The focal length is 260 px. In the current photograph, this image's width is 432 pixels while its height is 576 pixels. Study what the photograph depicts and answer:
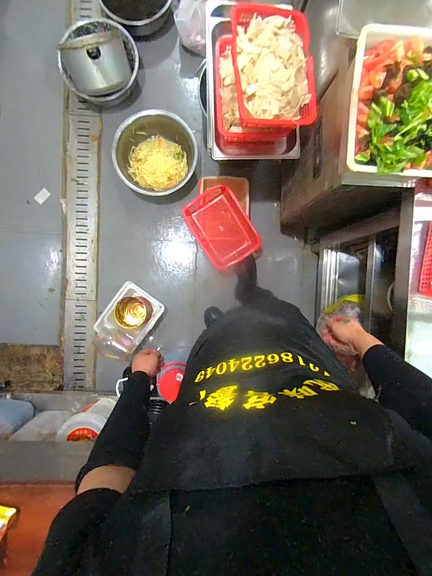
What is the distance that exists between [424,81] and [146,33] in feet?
4.732

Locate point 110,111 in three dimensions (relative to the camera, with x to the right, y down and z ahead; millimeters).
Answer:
(-589, -985, 1457)

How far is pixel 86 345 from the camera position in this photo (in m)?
1.485

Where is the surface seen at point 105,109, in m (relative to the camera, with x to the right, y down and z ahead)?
(-0.608, -0.988, 1.442)

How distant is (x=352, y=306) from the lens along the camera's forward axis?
1.171m

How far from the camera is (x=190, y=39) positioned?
53.00 inches

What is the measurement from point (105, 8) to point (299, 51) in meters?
1.224

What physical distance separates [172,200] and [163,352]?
0.850m

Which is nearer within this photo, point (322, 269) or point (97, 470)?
point (97, 470)

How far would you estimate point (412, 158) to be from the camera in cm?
57.1

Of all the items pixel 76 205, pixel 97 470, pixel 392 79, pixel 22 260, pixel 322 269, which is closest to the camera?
pixel 97 470

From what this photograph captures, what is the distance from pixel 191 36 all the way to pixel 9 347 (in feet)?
6.265

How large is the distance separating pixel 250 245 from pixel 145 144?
31.94 inches

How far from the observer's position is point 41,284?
1.829 m

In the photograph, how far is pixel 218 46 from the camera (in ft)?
3.093

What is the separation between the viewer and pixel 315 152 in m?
0.873

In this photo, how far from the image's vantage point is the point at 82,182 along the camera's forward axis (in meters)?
1.452

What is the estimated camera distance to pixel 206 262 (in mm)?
1464

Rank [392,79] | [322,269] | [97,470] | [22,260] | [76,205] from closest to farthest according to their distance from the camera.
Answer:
[97,470], [392,79], [322,269], [76,205], [22,260]

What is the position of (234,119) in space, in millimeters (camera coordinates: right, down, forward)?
(65, -593, 918)

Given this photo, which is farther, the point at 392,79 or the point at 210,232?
the point at 210,232

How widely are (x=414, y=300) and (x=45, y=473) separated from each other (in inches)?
58.09
